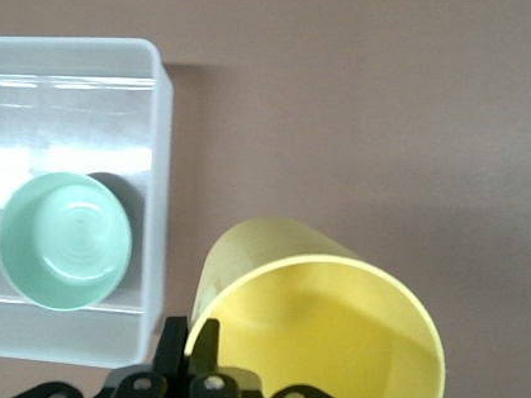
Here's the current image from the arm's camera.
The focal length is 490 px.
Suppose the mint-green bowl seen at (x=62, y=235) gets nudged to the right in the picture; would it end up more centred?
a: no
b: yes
b: yes
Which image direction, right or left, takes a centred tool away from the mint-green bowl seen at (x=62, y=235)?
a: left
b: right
b: right
